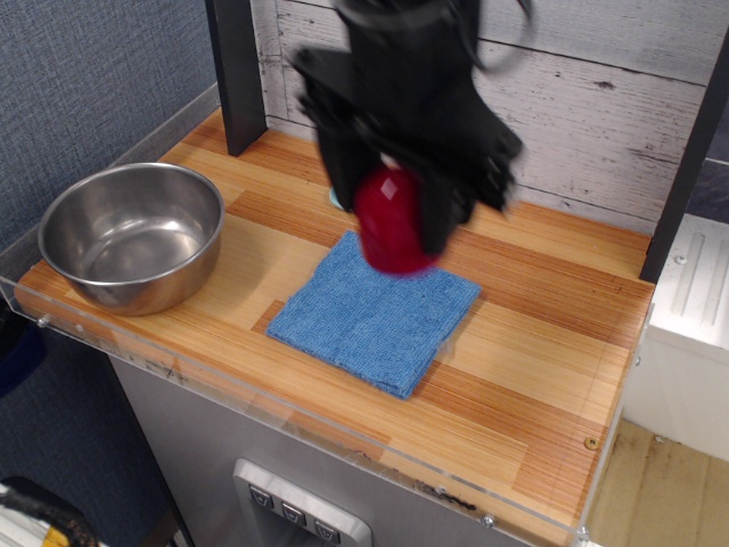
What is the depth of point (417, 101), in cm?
24.4
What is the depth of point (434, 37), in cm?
23.2
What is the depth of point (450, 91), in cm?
26.1
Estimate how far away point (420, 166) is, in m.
0.273
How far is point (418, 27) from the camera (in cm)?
21.6
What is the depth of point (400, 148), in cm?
27.4
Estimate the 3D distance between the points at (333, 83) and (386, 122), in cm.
3.1
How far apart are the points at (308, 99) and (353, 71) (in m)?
0.047
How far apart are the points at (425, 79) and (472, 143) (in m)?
0.027
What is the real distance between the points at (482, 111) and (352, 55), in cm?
5.1
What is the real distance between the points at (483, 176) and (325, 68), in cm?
7.7
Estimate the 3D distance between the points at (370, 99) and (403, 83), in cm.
2.1
